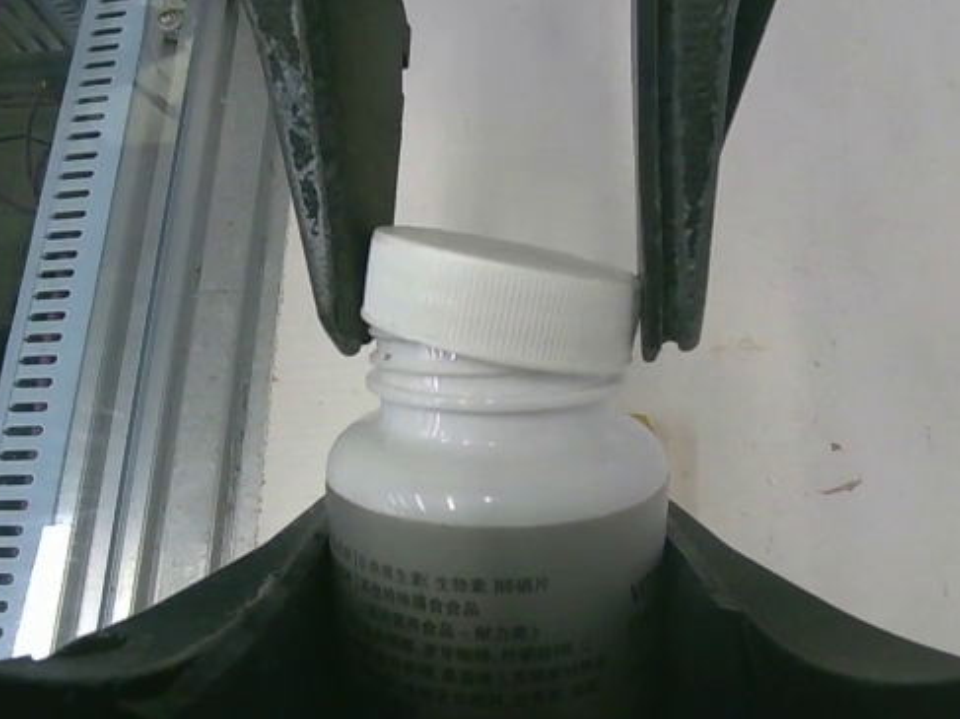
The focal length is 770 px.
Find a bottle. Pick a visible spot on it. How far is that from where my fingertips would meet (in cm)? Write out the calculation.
Where the fingertips would meet: pixel (500, 504), depth ≈ 14.9 cm
Bottle: pixel (497, 501), depth ≈ 9.3 cm
Ahead = object depth − fingertip depth = 9.3 − 14.9 = -5.6 cm
Right of the fingertips ≈ 0.0 cm
Down from the fingertips ≈ -0.7 cm
Straight-line distance = √(ahead² + right² + down²) = √((-5.6)² + 0.0² + (-0.7)²) = 5.6 cm
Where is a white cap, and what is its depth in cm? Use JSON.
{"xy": [480, 298], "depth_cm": 9.2}
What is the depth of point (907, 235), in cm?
32.6
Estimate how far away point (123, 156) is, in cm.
37.3
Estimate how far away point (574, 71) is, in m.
0.365
